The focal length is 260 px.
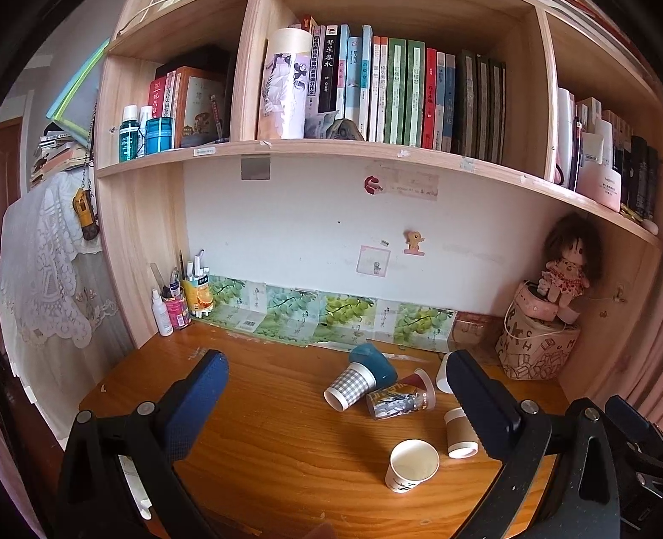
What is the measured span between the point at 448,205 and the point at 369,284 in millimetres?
278

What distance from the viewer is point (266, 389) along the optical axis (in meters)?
0.49

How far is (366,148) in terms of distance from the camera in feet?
0.85

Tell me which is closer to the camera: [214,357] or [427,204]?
[214,357]

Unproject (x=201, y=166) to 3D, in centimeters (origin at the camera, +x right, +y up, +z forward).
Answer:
(-36.1, 28.8, 61.9)

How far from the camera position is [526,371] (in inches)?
19.20

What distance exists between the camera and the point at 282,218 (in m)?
0.63

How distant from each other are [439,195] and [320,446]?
564mm

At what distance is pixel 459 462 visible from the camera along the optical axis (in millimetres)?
327

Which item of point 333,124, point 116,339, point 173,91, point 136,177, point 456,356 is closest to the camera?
point 456,356

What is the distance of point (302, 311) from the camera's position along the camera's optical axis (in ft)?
2.38

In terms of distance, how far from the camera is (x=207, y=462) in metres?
0.31

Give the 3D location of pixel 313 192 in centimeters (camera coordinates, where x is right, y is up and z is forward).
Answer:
(-4.3, 18.2, 59.4)

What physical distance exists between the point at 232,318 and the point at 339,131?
0.60 m

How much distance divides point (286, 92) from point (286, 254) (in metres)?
0.44

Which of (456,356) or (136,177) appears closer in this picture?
(456,356)

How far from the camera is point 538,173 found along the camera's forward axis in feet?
0.76

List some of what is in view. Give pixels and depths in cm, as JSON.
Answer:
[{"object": "white paper cup", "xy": [411, 465], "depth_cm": 29.5}, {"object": "printed cup", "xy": [400, 398], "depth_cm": 41.3}, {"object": "spray bottle", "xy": [162, 314], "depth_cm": 58.6}, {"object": "bookshelf", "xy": [377, 150], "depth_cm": 25.7}, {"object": "brown-sleeved cup", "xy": [460, 433], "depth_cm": 34.0}, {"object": "checked cup", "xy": [350, 386], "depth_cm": 45.0}]
